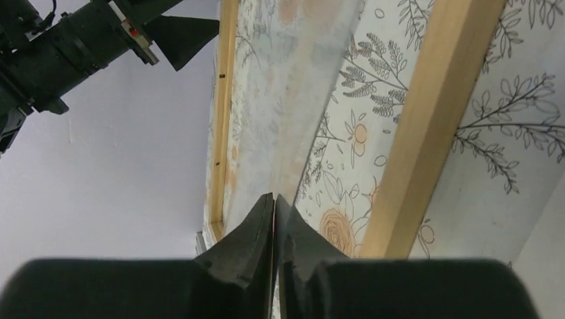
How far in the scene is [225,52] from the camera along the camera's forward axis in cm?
40.9

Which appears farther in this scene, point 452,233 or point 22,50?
point 22,50

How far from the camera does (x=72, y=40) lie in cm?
32.3

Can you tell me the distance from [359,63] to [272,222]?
0.114m

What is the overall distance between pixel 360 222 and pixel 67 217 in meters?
0.605

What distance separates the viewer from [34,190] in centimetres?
55.9

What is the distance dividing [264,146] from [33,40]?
0.245m

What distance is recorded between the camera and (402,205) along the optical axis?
5.90 inches

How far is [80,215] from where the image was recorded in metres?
0.613

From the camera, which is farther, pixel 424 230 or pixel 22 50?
pixel 22 50

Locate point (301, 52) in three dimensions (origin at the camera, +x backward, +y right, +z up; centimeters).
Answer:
(-24.5, 1.4, 7.7)

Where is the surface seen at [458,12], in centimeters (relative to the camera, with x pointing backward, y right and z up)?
(-11.9, 6.2, 5.2)

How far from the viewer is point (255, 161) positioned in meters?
0.351

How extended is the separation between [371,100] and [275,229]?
0.103 meters

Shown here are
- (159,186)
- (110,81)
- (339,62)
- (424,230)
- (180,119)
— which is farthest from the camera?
(159,186)

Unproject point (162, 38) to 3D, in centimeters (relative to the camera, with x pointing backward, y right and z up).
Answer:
(-39.7, -14.2, 14.4)

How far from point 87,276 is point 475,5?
5.24 inches

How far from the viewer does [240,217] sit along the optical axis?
41.1cm

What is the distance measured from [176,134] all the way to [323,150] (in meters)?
0.437

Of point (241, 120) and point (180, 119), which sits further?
point (180, 119)

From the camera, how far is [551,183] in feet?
0.336

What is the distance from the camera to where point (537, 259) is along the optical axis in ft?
0.348

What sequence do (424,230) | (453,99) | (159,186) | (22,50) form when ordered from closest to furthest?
(453,99)
(424,230)
(22,50)
(159,186)
